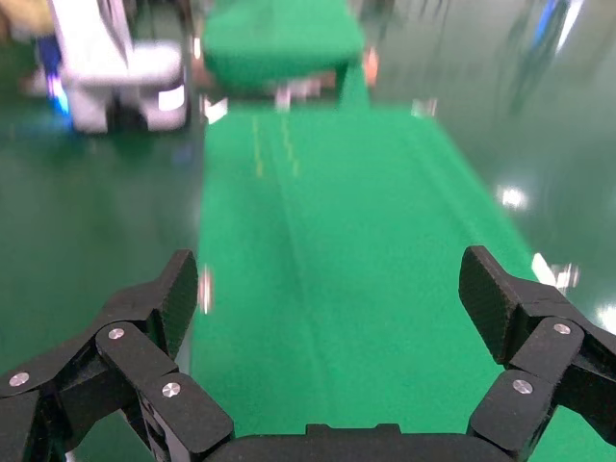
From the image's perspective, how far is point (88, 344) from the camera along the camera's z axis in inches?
3.87

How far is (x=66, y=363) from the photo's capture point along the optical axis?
91 mm

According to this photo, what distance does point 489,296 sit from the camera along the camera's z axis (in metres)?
0.127

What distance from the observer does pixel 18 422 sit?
0.244ft

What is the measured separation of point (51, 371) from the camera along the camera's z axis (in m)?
0.088
